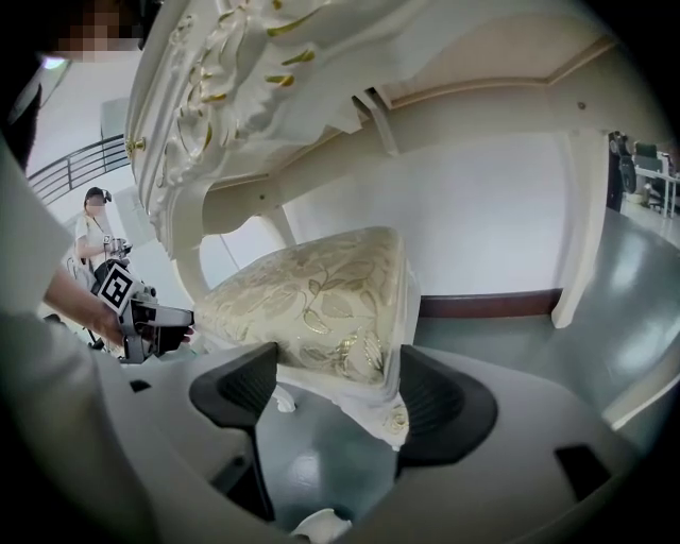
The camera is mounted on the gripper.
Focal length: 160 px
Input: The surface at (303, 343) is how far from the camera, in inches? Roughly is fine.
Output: 3 inches
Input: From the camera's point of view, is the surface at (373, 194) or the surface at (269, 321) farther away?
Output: the surface at (373, 194)
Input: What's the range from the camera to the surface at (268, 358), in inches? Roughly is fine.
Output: 3 inches
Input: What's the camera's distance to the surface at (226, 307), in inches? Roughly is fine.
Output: 5 inches
